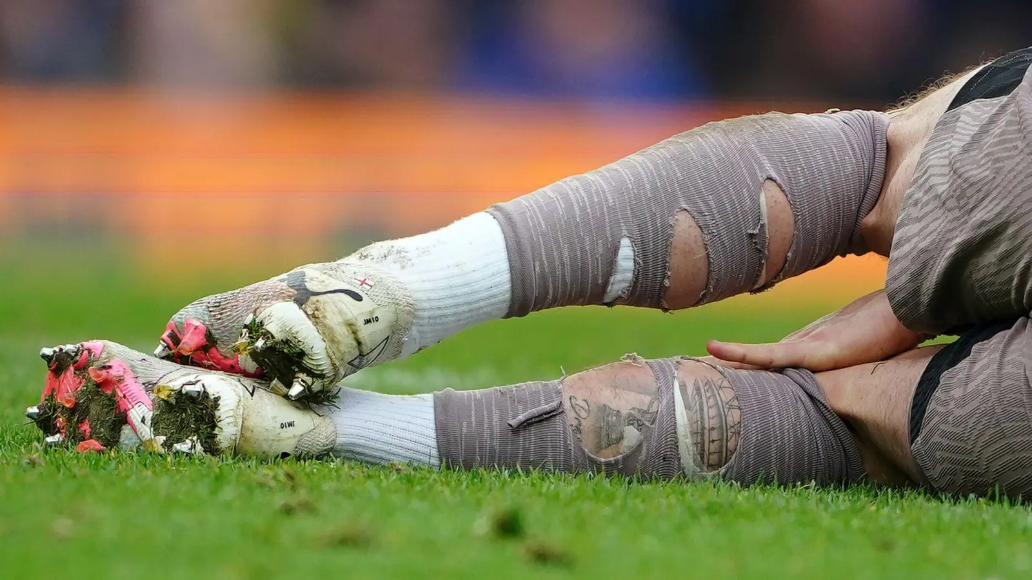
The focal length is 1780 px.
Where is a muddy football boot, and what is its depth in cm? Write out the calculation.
Position in the image: (168, 406)
Edge pixels: (44, 387), (335, 434)
Apparent size = √((335 − 44)² + (434 − 387)²) = 295 px
Actual size ≈ 22.0 cm
Depth = focal length × actual size / apparent size = 1780 × 22.0 / 295 = 132.7 cm
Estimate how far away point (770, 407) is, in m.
1.34
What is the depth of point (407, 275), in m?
1.33
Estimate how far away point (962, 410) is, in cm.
124.3
